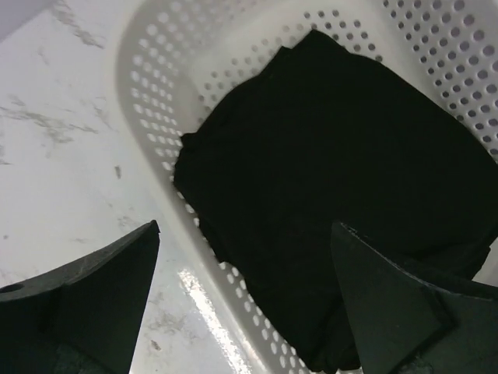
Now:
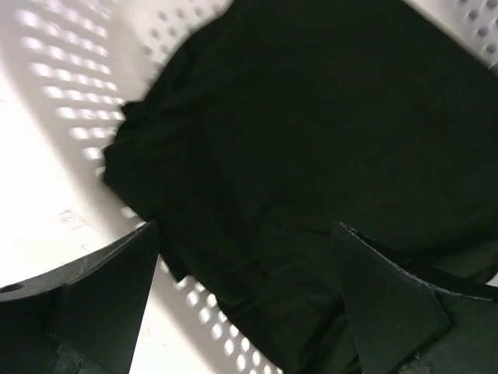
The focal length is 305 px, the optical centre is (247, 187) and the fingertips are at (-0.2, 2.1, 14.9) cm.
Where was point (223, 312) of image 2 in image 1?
[251, 295]
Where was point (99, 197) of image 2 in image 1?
[171, 194]
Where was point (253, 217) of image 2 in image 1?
[276, 221]
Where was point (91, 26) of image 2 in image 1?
[165, 80]
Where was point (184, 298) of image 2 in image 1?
[225, 277]
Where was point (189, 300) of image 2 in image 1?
[228, 279]
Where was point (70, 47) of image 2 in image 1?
[152, 95]
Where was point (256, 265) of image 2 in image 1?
[277, 259]
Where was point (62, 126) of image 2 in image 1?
[150, 146]
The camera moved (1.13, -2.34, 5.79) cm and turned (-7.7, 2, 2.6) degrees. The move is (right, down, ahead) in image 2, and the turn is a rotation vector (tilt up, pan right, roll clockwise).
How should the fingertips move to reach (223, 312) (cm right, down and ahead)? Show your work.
Match in image 1: (251, 295)
Lens distortion: small
Corrected for the turn = (251, 295) rotated by (7.7, -2, -2.6) degrees = (244, 251)
Shift in y = 251 - 312 = -61 px
Pixels from centre = 251 - 187 = 64 px
Depth = (focal length * move down - pixels from centre * move ahead) / shift = (305 * (-2.34) - 64 * 5.79) / (-61) = (-713.7 - 370.56) / (-61) = -1084.26 / (-61) = 17.8 cm
Right of the camera = (x - centre x) * depth / focal length = (223 - 247) * 17.8 / 305 = -1.4 cm
Down from the camera = (y - centre y) * depth / focal length = (312 - 187) * 17.8 / 305 = 7.3 cm
Offset = (right, down, depth) - fingertips = (-1.4, 7.3, 17.8) - (-0.2, 2.1, 14.9) = (-1.2, 5.2, 2.9) cm
Would closing now pinch that exact spot? no
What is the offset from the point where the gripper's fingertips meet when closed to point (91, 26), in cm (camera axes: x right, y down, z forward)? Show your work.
Match in image 1: (165, 80)
Lens distortion: small
Corrected for the turn = (165, 80) rotated by (7.7, -2, -2.6) degrees = (142, 34)
Shift in x = 142 - 91 = 51 px
Pixels from centre = 142 - 247 = -105 px
Depth = (focal length * move right - pixels from centre * move ahead) / shift = (305 * 1.13 - (-105) * 5.79) / 51 = (344.65 - (-607.95)) / 51 = 952.6 / 51 = 18.7 cm
Right of the camera ≈ -9.7 cm
Down from the camera ≈ -10.0 cm
Offset = (right, down, depth) - fingertips = (-9.7, -10.0, 18.7) - (-0.2, 2.1, 14.9) = (-9.5, -12.1, 3.8) cm
Would closing now pinch that exact spot? no
